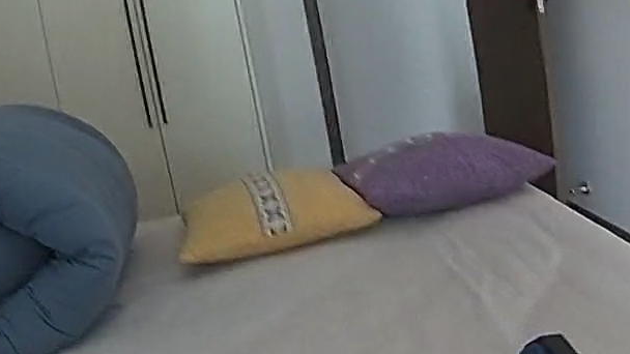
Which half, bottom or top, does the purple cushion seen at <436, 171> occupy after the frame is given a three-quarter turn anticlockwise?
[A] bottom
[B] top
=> [A]
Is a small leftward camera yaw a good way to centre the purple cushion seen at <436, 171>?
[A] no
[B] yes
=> [A]
